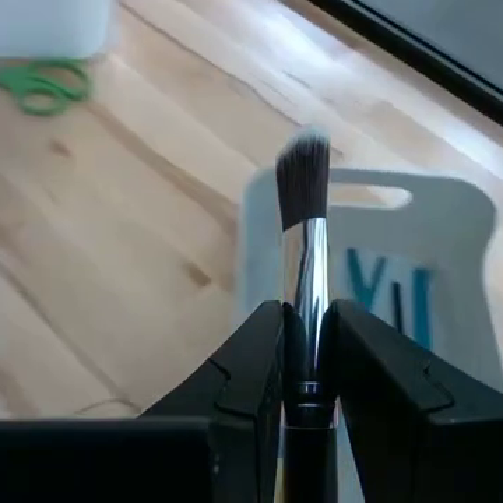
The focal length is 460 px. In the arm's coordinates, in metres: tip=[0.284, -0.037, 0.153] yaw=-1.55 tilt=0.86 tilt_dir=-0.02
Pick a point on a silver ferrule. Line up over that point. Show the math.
Silver ferrule: pixel (305, 246)
Going straight down, the gripper lands at: (314, 330)
Offset right in the picture ≈ -0.004 m
Offset up in the picture ≈ 0.015 m
Picture right, in the arm's axes = (cos(yaw), sin(yaw)) = (cos(-1.55), sin(-1.55)) = (0.021, -1.000)
Picture up, in the arm's axes = (-sin(yaw), cos(yaw)) = (1.000, 0.021)
Move = offset right · picture right + offset up · picture up = -0.004 · (0.021, -1.000) + 0.015 · (1.000, 0.021) = (0.015, 0.004) m
New position = tip + move = (0.284, -0.037) + (0.015, 0.004) = (0.299, -0.033) m
Distance to move = √(0.015² + 0.004²) = 0.016 m
Already lined up (within 0.02 m)? 0.016 < 0.02, so yes
